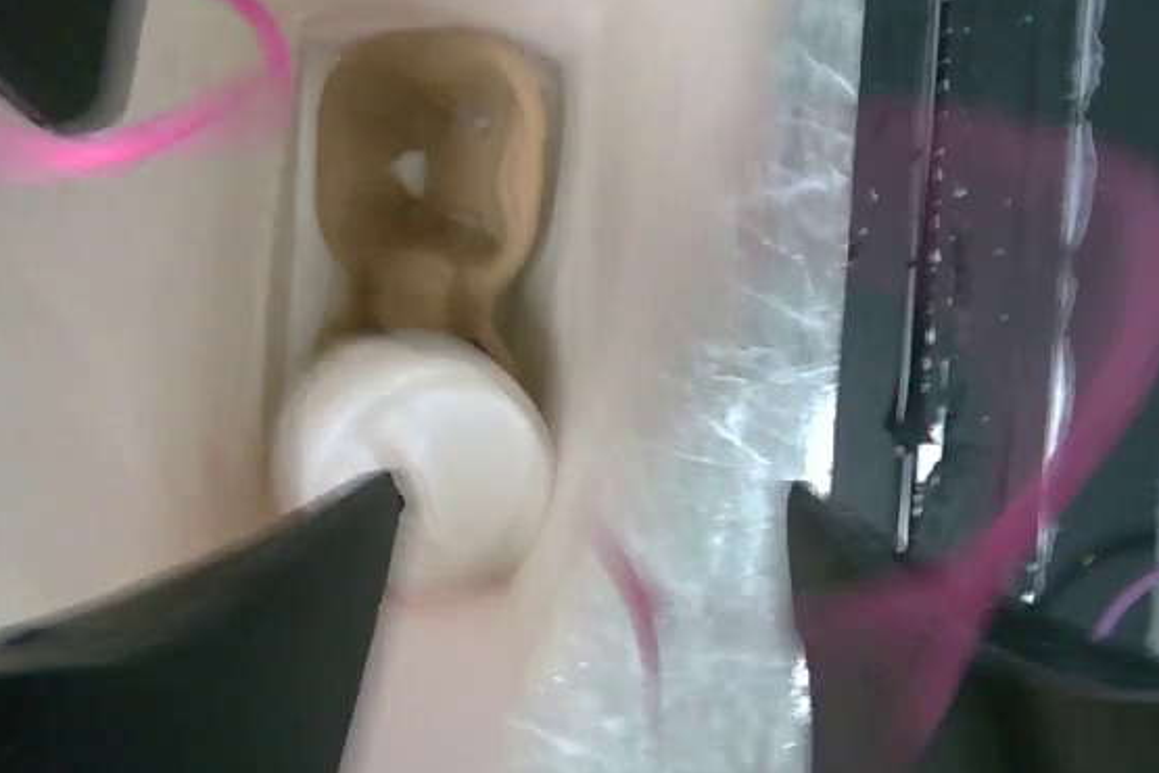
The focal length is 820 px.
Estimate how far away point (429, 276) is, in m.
0.381
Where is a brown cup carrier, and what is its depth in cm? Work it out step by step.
Pixel: (431, 113)
Endpoints: (423, 328), (437, 30)
Apparent size = √((437 − 423)² + (328 − 30)²) = 298 px
True size ≈ 13.9 cm
Depth = focal length × true size / apparent size = 820 × 13.9 / 298 = 38.2 cm
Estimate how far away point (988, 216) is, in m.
0.389
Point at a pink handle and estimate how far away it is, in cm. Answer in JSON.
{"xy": [115, 149], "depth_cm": 40.3}
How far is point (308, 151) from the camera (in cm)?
40.4
